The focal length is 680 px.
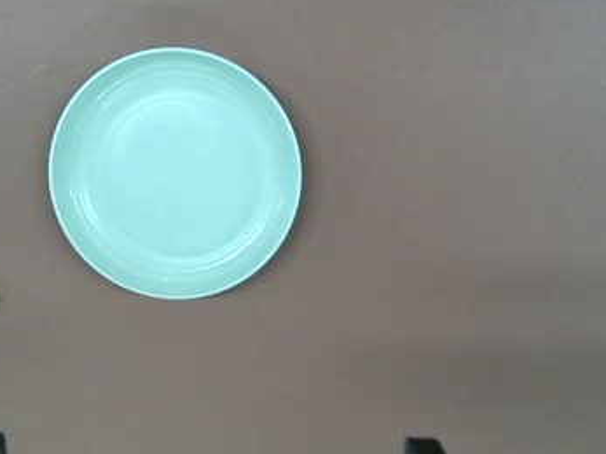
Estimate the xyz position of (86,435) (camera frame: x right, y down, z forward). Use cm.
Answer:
(-19.1, 18.4, 58.6)

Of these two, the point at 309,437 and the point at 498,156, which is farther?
the point at 309,437

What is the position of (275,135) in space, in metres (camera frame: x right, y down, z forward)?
(-0.022, -0.072, 0.529)

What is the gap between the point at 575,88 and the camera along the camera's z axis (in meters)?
0.547

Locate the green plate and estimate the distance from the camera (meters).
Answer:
[177,173], 0.542 meters

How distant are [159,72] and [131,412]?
0.293 meters

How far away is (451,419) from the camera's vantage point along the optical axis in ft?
1.947

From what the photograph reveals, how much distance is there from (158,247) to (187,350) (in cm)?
9.4

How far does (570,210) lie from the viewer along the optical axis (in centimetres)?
56.5

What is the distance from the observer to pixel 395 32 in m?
0.534

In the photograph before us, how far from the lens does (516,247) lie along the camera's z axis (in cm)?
56.8

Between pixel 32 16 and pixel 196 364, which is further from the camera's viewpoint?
pixel 196 364

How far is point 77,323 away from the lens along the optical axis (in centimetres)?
56.8

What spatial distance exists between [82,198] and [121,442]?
22.0 cm

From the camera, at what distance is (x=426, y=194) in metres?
0.558

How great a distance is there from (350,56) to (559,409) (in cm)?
34.8

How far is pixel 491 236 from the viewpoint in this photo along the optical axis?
1.858ft
